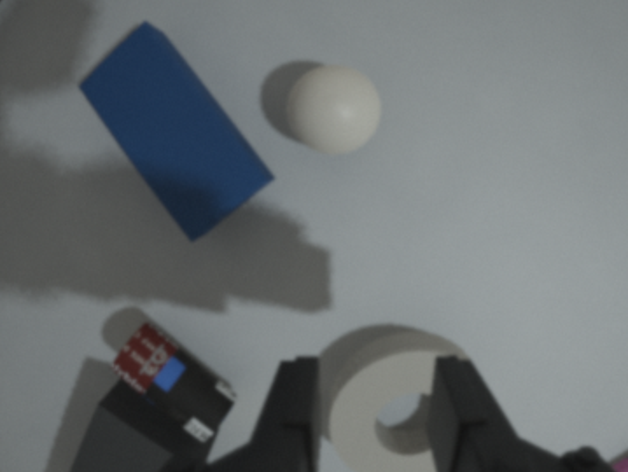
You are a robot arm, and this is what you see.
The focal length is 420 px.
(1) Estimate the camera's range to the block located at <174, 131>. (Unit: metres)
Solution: About 0.136 m
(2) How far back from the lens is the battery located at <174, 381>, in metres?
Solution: About 0.150 m
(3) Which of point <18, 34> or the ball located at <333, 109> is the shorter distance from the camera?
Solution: The ball located at <333, 109>
